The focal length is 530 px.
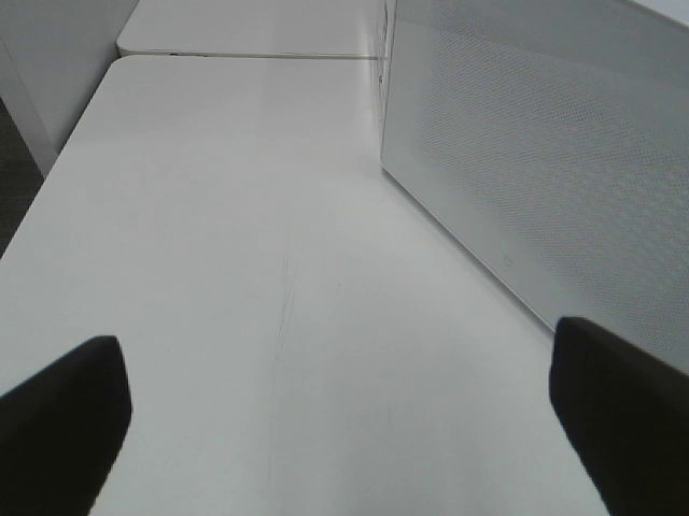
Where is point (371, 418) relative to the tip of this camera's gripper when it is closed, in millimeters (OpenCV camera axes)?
(20, 95, 245)

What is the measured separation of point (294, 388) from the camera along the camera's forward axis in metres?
0.381

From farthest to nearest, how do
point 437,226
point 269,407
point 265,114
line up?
point 265,114
point 437,226
point 269,407

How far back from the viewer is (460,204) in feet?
1.466

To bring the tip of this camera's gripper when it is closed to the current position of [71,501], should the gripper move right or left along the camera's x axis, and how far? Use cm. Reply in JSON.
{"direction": "left", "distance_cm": 4.9}

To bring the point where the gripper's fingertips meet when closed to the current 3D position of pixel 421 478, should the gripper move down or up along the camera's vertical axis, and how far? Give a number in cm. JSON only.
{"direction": "down", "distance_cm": 12.4}

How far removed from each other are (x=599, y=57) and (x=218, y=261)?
0.322m

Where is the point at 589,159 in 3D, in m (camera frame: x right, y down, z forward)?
(0.147, -0.045, 0.319)

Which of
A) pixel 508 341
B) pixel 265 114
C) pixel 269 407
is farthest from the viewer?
pixel 265 114

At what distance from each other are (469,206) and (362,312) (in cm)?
12.4

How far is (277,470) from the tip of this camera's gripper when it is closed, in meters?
0.256

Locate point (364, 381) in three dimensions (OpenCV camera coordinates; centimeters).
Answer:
(1.6, 10.6, 38.5)

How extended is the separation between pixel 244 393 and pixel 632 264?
267 mm

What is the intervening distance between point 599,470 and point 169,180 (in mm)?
490

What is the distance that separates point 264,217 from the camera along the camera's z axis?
1.624ft

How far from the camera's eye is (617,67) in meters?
0.282

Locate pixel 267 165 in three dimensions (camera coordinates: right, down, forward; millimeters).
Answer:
(-77, -72, 547)

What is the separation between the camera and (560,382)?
0.388 feet

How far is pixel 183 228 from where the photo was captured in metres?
0.486

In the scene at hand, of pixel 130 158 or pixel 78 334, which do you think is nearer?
pixel 78 334

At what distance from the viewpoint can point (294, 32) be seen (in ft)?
2.391

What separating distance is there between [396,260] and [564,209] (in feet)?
0.504

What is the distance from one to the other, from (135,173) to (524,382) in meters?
0.407

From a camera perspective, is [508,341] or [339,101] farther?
[339,101]

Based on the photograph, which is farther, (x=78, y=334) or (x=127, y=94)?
(x=127, y=94)

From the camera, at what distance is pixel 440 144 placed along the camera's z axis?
1.440 feet

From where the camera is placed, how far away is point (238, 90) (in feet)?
2.086
